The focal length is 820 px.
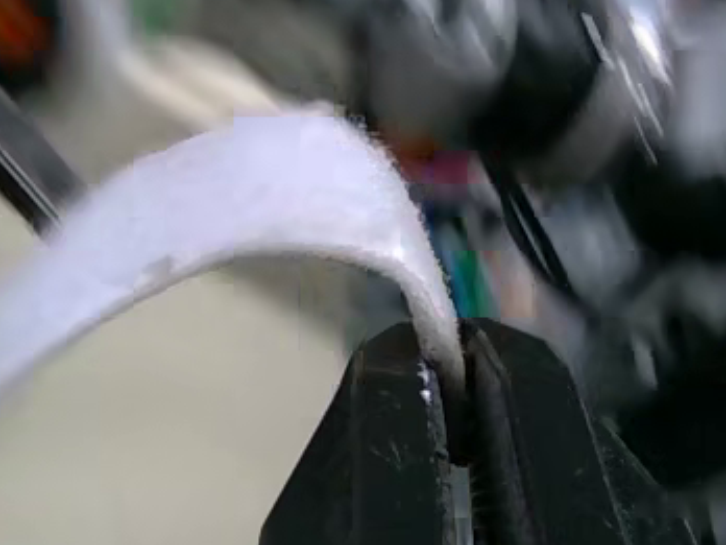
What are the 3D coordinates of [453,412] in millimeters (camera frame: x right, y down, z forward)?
(9, 14, 83)

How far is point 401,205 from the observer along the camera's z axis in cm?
9.0

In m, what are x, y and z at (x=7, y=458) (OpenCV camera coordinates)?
(-0.071, 0.037, 0.162)

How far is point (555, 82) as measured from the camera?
236 mm

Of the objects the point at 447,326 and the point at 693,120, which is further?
the point at 693,120

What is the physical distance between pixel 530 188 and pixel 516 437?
0.710 feet

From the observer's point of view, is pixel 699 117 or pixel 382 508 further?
pixel 699 117

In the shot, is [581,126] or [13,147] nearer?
[13,147]

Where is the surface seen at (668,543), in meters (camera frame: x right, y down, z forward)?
(0.023, 0.021, 0.062)

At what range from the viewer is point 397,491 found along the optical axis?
6.4 cm

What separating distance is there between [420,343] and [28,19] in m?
0.103

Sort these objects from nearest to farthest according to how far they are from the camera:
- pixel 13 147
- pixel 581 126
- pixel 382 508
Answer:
pixel 382 508 < pixel 13 147 < pixel 581 126

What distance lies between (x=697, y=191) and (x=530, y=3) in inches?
3.32

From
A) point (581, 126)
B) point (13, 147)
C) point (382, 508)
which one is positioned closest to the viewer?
point (382, 508)

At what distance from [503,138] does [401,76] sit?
44mm

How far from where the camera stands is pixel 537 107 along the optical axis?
0.242 meters

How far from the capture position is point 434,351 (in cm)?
8.3

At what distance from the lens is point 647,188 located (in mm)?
268

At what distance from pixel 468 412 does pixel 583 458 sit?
0.053 ft

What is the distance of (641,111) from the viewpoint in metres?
0.251

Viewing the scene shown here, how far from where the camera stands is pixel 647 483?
67 millimetres

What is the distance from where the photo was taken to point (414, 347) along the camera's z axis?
0.084 metres
